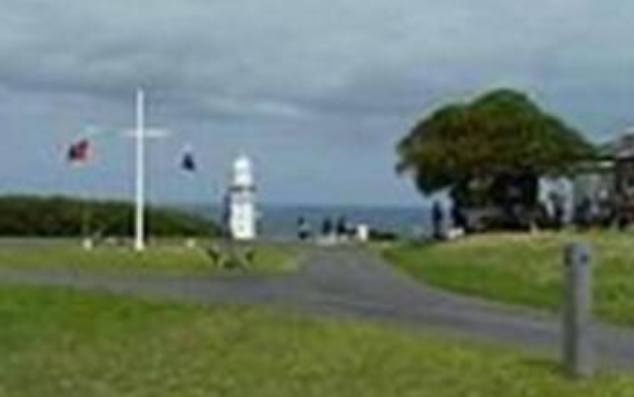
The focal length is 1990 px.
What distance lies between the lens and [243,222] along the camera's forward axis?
50.3 metres

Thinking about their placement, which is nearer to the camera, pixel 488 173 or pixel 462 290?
pixel 462 290

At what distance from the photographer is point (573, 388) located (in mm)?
14016

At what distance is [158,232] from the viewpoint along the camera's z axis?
57.9 m

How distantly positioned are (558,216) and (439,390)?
40.1 m

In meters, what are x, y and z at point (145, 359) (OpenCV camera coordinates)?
(-1.61, 1.52, 18.75)

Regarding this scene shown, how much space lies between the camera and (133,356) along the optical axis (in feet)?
62.8

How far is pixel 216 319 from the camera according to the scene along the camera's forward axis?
2136 centimetres

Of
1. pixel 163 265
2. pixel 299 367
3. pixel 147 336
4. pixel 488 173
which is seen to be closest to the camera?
pixel 299 367

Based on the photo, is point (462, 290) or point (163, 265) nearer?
point (462, 290)

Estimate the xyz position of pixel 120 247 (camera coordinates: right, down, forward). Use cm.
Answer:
(-442, 110, 4480)

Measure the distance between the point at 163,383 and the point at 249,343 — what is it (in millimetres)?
2048

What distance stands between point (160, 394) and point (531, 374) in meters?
3.16

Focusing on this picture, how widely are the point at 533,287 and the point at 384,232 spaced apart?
30888mm

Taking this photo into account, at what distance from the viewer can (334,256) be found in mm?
40465

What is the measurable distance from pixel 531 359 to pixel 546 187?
43432mm

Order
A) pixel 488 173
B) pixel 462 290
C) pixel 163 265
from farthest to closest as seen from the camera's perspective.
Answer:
pixel 488 173, pixel 163 265, pixel 462 290

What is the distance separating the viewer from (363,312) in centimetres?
2262

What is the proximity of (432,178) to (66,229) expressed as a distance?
1098 centimetres

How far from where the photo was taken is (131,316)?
22695mm

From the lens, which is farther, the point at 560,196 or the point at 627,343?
the point at 560,196

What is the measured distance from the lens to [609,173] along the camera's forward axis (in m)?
58.2

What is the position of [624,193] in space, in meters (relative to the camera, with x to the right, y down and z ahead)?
(8.67, -0.15, 56.15)
